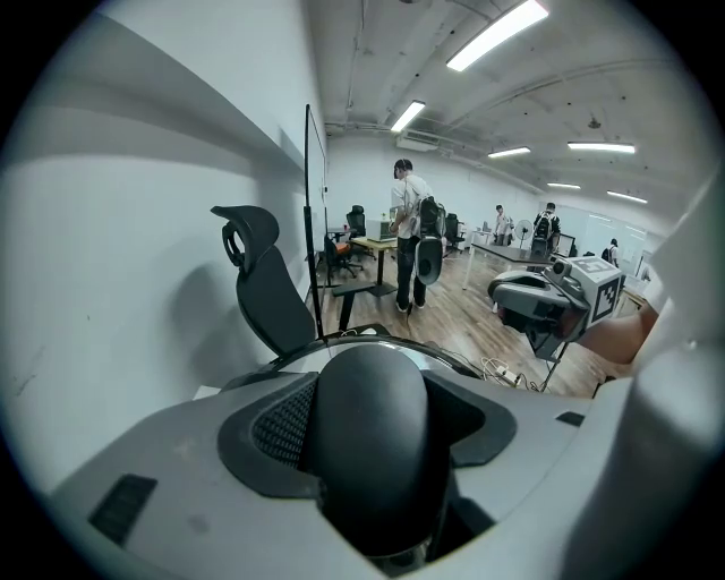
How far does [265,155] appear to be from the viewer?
29.60 inches

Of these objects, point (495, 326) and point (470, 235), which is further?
point (470, 235)

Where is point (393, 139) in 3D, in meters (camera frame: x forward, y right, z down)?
(3.583, 0.765, -3.891)

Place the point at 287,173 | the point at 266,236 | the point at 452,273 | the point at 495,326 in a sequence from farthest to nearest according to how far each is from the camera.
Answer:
the point at 452,273 → the point at 495,326 → the point at 287,173 → the point at 266,236

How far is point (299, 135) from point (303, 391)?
1620 mm

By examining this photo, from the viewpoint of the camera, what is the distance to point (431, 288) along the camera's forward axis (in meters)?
2.490

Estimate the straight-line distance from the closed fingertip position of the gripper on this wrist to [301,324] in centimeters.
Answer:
56.1

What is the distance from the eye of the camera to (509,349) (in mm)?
1350

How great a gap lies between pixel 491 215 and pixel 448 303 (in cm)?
455.4

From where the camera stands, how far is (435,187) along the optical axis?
4119mm

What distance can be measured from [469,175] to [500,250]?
12.592ft

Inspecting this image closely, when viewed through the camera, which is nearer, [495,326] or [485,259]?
[495,326]

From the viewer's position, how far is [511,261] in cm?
155.6

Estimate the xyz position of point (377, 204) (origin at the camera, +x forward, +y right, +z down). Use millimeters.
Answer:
(4126, 351, -2190)

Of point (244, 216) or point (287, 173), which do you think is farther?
point (287, 173)

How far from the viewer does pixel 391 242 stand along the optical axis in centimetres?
198.4

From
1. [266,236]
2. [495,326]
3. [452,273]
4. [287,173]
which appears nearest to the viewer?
[266,236]

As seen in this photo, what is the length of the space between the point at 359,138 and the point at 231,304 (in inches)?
191.22

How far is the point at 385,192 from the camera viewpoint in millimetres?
4039

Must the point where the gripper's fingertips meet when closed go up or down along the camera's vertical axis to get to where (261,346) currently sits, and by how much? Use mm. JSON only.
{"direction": "down", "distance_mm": 254}

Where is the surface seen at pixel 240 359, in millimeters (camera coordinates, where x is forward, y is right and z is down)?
(620, -534, 304)

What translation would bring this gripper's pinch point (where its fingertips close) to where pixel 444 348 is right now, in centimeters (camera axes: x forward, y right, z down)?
(132.7, 72.6, 48.3)

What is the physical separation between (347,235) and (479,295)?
2.514 metres

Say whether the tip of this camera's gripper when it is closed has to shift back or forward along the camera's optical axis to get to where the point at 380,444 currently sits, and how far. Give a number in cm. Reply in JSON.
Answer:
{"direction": "back", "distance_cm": 4.2}

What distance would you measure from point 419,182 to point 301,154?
113.2cm

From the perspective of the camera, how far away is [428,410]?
8.9cm

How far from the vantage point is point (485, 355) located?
4.349 feet
